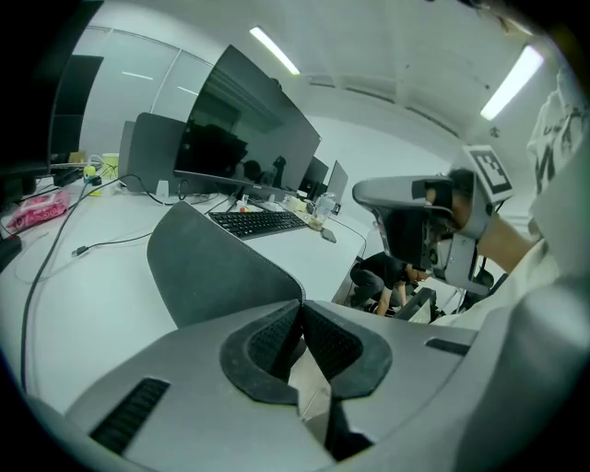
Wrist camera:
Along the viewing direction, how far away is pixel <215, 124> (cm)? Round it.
27 cm from the camera.
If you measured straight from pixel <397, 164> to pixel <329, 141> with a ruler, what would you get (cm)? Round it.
That's roughly 151 cm.
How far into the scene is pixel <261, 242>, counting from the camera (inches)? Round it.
I'd say 15 in.
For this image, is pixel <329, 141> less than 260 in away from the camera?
yes
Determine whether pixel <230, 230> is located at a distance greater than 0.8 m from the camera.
no
